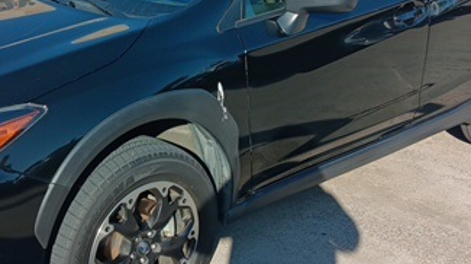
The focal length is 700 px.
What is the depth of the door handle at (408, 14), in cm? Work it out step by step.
Edges: (392, 19), (427, 10)
Physical span ~ 15.0 cm
Apparent span = sqrt((427 - 392)**2 + (19 - 10)**2) = 36 px
Depth = focal length * physical span / apparent span = 700 * 15.0 / 36 = 291.7 cm
